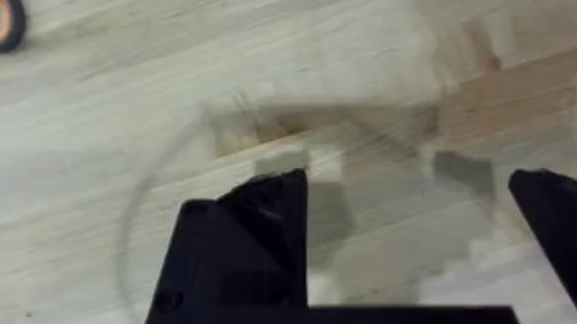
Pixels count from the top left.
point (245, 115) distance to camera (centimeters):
36.0
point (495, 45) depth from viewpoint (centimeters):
35.3
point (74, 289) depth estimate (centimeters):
36.5
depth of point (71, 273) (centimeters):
36.5
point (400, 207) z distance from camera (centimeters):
35.7
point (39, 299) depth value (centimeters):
36.6
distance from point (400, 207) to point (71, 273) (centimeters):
26.5
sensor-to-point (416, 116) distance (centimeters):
35.6
